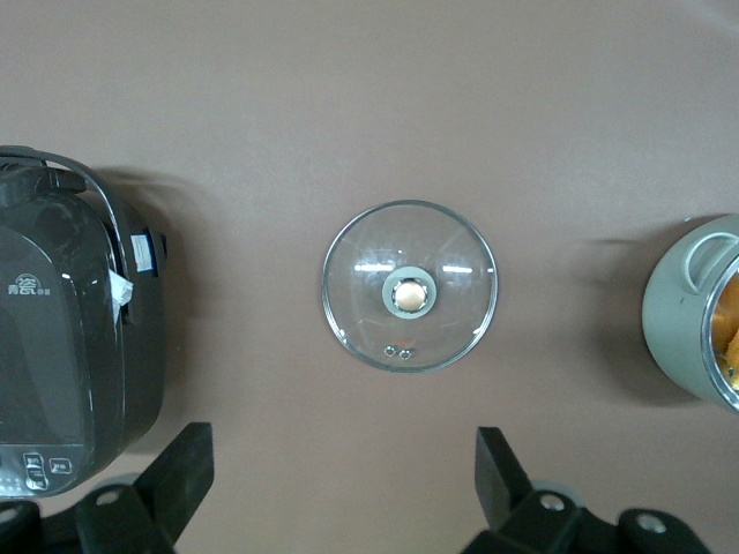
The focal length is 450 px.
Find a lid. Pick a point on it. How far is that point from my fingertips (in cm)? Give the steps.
Where the fingertips would meet: at (345, 451), depth ≈ 16.4 cm
Lid: at (409, 270), depth ≈ 59.0 cm
Forward = object depth - fingertip depth = 59.0 - 16.4 = 42.6 cm
Right of the fingertips ≈ 5.8 cm
Down from the fingertips ≈ -7.7 cm
Total distance = √(forward² + right² + down²) = √(42.6² + 5.8² + (-7.7)²) = 43.7 cm
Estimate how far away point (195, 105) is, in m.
0.602
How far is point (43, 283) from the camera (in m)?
0.435
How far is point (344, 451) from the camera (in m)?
0.657
